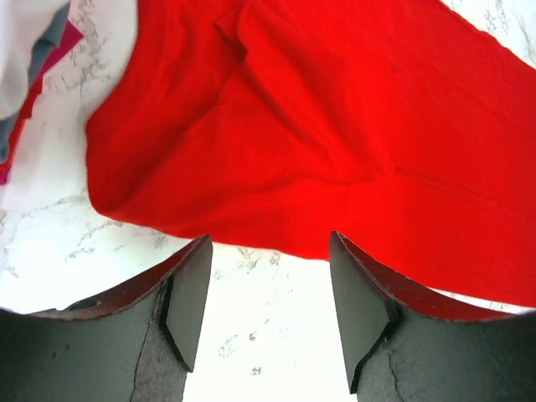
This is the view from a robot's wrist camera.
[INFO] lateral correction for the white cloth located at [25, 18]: left
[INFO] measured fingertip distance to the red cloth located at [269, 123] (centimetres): 15
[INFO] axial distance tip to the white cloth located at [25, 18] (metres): 0.02
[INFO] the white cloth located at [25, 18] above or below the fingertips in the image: above
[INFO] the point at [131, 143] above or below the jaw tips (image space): above
